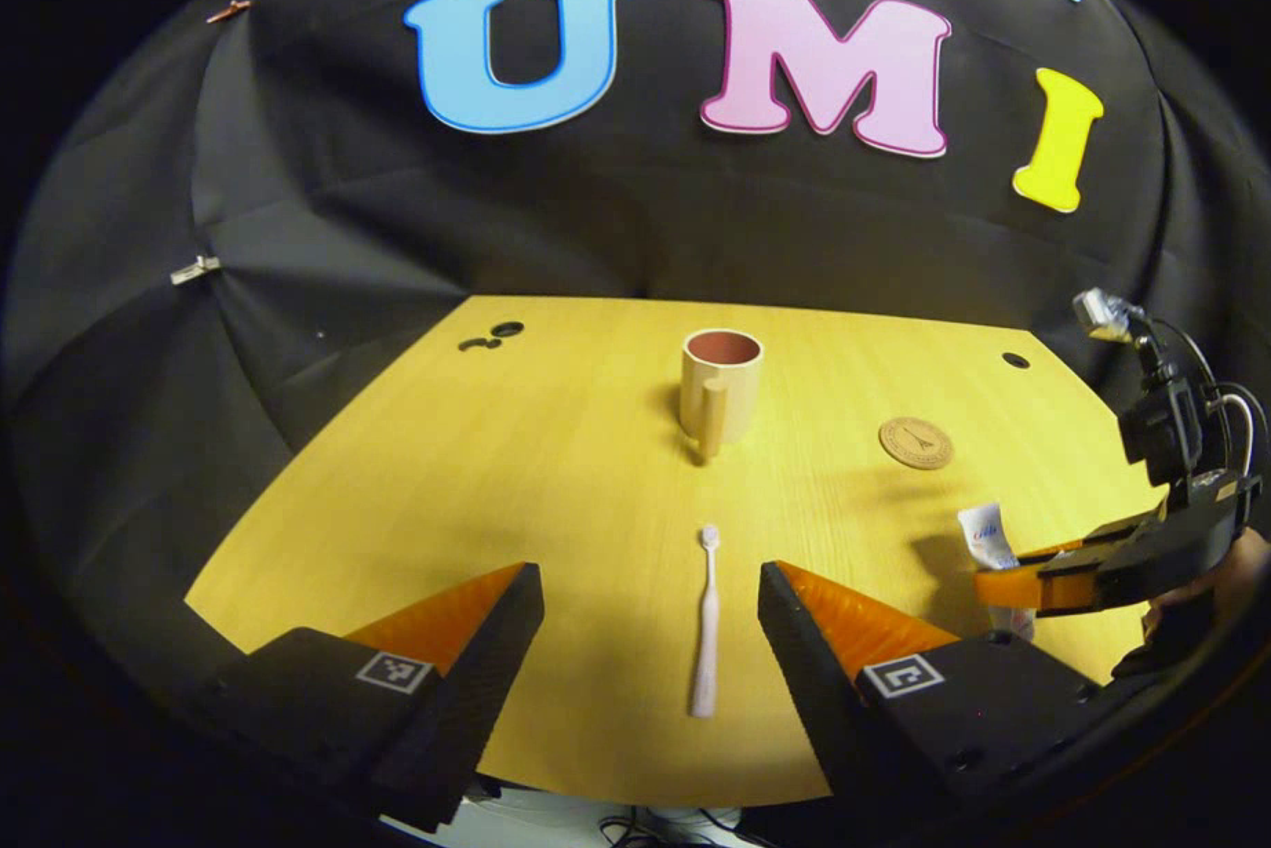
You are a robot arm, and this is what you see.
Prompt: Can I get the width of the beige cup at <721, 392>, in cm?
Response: about 7.0 centimetres

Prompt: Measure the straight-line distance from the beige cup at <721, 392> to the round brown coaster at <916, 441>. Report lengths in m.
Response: about 0.241 metres

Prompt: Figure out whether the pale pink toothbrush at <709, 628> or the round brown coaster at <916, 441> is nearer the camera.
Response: the pale pink toothbrush

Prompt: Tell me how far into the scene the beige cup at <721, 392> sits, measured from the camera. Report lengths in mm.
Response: about 355 millimetres

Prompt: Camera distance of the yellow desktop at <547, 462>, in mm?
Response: about 400 millimetres

